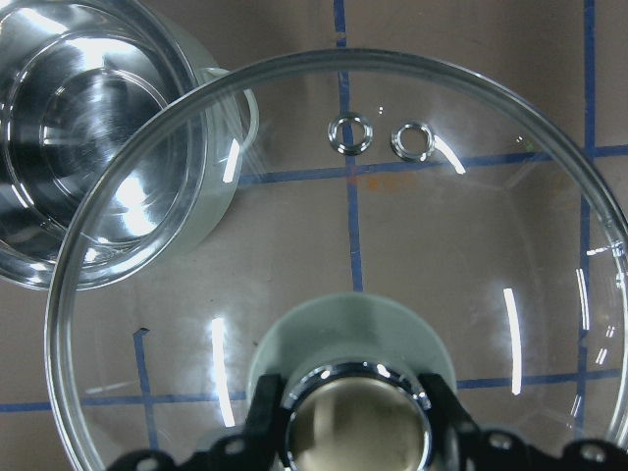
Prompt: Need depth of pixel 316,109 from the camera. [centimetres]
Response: Close to 45.4 cm.

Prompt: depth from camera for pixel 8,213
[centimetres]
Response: The depth is 40.1 cm.

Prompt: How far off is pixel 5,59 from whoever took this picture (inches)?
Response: I'd estimate 15.4 in.

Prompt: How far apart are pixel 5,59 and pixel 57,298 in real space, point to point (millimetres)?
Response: Around 316 mm.

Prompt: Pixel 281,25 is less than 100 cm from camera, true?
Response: yep

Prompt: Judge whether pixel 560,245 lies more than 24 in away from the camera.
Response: nope

